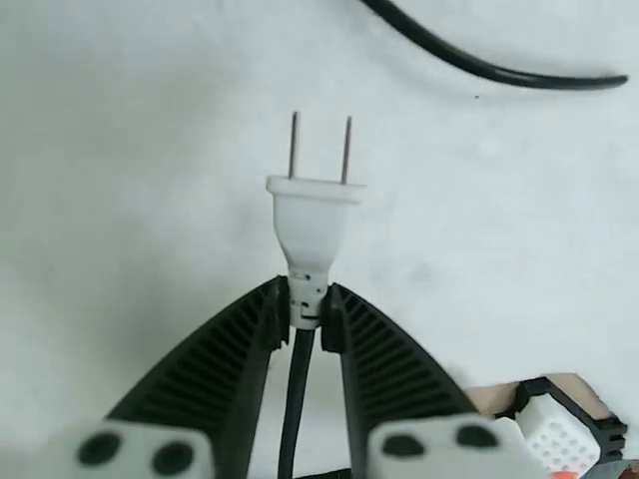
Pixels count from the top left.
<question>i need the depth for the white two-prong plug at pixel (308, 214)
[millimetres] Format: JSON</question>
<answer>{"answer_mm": 120}</answer>
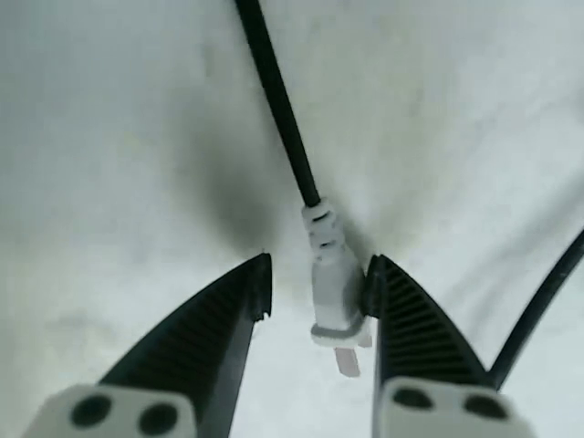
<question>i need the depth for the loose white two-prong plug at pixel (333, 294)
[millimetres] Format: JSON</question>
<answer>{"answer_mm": 119}</answer>
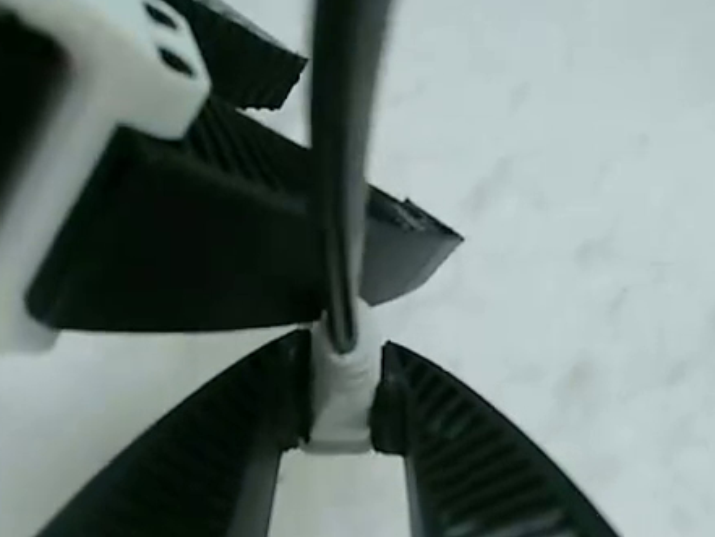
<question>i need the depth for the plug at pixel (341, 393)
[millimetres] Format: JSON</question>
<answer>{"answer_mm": 123}</answer>
